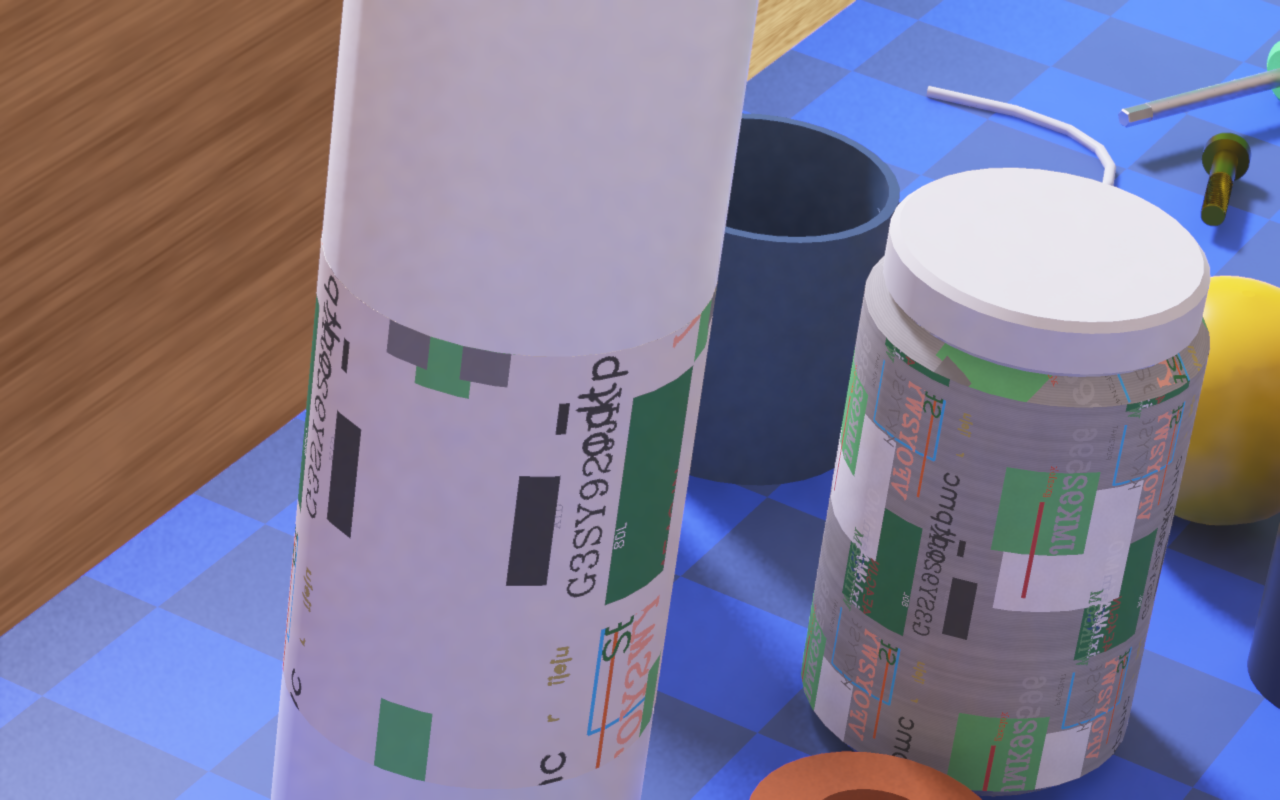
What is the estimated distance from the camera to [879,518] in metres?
1.022

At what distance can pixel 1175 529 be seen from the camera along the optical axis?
1169 mm

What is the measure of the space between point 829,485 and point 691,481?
0.039 meters

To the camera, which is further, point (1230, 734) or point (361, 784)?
point (1230, 734)

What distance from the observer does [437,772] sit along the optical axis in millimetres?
962

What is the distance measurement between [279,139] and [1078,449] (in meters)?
0.758

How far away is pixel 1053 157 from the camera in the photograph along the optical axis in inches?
53.14

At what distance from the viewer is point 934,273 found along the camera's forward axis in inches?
39.07

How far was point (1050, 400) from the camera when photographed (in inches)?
38.85

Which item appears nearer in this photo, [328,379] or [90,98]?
[328,379]

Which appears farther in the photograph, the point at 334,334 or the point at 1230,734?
the point at 1230,734

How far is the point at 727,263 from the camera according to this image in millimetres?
1128

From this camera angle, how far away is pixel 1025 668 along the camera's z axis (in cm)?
102.6

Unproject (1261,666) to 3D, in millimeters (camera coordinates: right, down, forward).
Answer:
(161, 69, 1104)

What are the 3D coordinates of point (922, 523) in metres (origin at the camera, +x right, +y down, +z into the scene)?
(0.067, 0.029, 1.012)

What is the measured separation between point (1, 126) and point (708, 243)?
64.4 centimetres

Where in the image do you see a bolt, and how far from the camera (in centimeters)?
(1222, 172), 133.0 centimeters

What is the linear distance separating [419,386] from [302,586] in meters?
0.077
